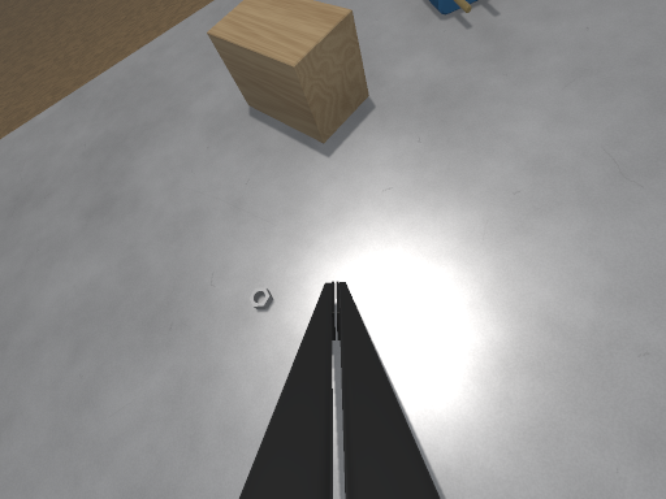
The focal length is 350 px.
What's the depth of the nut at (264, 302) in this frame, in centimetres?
17.3 centimetres.
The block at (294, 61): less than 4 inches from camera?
No.
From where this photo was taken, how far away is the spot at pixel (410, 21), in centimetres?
24.9 centimetres.
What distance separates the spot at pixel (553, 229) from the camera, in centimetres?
15.9 centimetres.
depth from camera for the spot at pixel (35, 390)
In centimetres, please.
19.0 centimetres.
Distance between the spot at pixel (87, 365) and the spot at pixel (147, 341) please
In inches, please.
1.4 inches.
